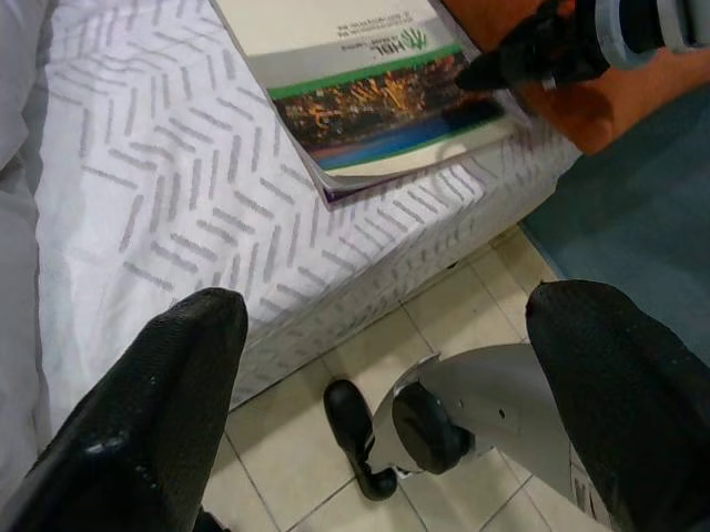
estimated depth of the spot at pixel x=133, y=141 (inches) = 11.2
sensor-to-spot at pixel x=601, y=239 distance (inches) = 31.6
farther target (the spot at pixel x=545, y=269, the spot at pixel x=530, y=154) = spot at pixel x=545, y=269
